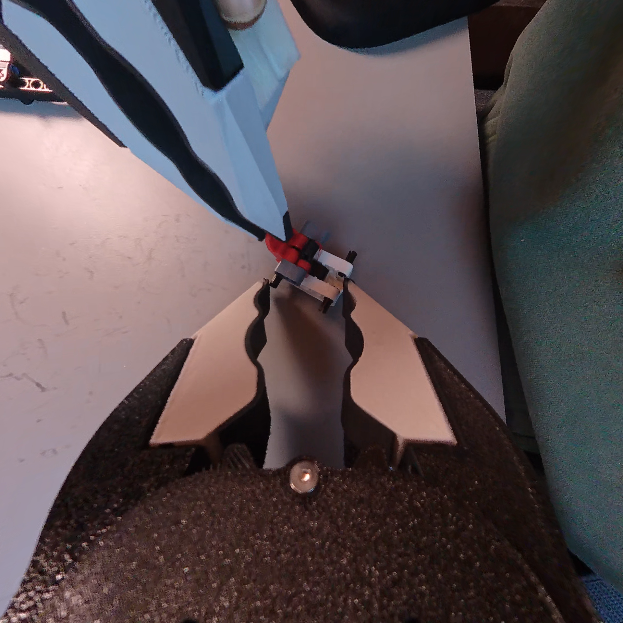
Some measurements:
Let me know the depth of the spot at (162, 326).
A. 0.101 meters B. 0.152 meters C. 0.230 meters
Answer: B.
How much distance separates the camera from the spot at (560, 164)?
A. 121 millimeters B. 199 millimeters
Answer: A.
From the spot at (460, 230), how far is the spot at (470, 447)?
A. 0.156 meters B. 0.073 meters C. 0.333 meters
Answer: A.
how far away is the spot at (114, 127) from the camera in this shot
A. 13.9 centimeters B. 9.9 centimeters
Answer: B.
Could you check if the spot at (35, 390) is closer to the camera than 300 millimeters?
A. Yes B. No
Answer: A.
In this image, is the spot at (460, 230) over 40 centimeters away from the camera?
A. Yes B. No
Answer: B.
